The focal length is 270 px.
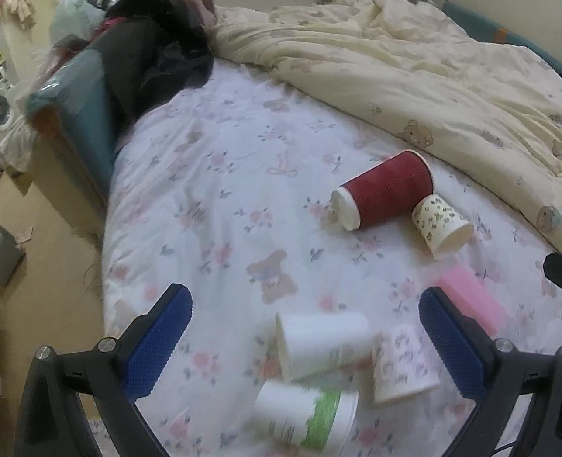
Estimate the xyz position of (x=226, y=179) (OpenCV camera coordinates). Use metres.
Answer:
(-0.084, -0.073, 0.401)

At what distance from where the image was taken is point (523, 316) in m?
0.24

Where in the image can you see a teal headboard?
(81, 114)

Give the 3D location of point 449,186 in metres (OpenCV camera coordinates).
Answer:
(0.271, -0.064, 0.368)

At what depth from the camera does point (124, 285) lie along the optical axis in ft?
0.97

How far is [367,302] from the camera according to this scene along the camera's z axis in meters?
0.29

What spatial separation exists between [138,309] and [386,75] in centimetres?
56.5

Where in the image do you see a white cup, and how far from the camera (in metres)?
(322, 345), 0.215 metres

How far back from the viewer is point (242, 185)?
1.298 feet

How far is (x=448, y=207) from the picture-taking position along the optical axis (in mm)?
303

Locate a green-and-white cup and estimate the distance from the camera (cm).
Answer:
[308,415], 17.8 cm

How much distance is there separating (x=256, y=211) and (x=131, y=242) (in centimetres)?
18.2

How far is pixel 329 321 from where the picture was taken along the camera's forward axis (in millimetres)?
232

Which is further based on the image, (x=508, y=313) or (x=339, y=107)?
(x=339, y=107)

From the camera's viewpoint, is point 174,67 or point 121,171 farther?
point 174,67

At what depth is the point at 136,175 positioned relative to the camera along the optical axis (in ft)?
1.27

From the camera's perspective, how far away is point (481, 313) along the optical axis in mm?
219

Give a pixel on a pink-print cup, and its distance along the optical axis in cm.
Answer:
(404,365), 20.1 cm

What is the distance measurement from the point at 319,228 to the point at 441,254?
0.559ft

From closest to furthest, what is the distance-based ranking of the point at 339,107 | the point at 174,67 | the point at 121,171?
1. the point at 121,171
2. the point at 339,107
3. the point at 174,67

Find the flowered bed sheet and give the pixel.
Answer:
(225, 209)

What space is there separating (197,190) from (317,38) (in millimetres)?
496

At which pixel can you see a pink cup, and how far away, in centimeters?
(472, 302), 23.1 centimeters
